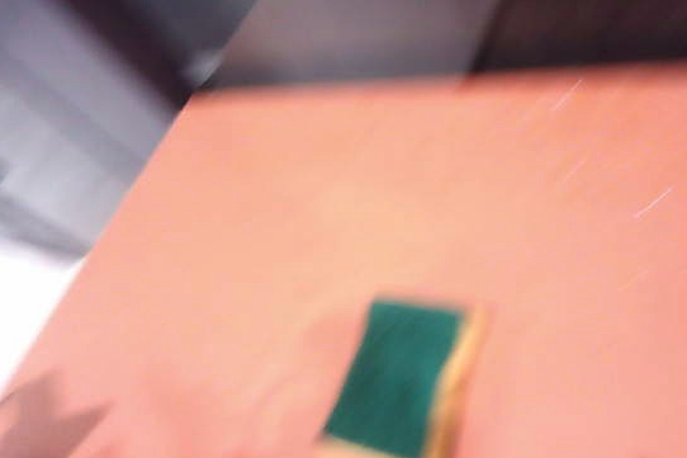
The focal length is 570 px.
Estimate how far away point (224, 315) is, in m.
0.467
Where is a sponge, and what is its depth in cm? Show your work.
Pixel: (399, 388)
Opposite edges: (348, 367), (457, 406)
Apparent size = √((457 - 348)² + (406 - 367)²) = 116 px
True size ≈ 6.9 cm
Depth = focal length · true size / apparent size = 570 · 6.9 / 116 = 33.9 cm
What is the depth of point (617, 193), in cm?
36.9
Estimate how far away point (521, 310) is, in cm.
35.5
